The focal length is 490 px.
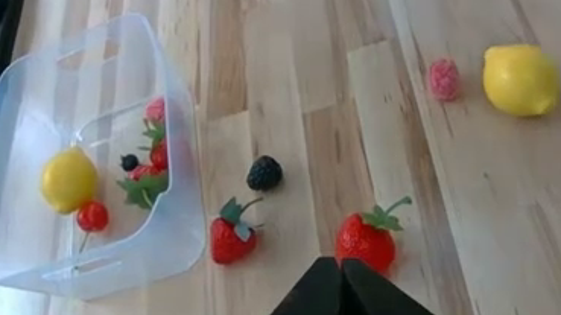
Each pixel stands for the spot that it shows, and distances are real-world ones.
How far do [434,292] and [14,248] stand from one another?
32.9 cm

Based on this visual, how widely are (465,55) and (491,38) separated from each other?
2.3cm

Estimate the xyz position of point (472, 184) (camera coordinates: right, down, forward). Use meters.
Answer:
(0.124, 0.018, 0.311)

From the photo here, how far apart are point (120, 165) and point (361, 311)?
36.2 cm

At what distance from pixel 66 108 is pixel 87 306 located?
0.667 feet

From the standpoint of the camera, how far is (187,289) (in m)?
0.342

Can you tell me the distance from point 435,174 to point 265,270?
0.429 feet

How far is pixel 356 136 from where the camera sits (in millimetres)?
358

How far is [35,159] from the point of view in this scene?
46.1 centimetres

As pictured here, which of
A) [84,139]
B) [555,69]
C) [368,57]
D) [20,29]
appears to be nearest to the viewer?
[555,69]

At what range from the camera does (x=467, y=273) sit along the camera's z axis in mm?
285

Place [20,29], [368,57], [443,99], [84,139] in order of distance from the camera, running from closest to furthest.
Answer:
1. [443,99]
2. [368,57]
3. [84,139]
4. [20,29]

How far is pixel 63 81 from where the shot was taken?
492 mm

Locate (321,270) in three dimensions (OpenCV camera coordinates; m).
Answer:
(0.008, 0.022, 0.096)

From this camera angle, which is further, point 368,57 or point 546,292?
point 368,57

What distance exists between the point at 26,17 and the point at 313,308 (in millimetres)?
604

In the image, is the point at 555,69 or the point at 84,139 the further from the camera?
the point at 84,139

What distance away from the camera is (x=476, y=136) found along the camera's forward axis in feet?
1.071

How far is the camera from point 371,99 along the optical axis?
1.212 ft

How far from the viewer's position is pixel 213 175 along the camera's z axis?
0.383 meters

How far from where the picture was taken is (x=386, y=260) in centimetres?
29.2

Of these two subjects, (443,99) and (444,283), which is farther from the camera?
(443,99)

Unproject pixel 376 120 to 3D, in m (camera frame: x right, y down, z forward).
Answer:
(0.070, -0.026, 0.359)
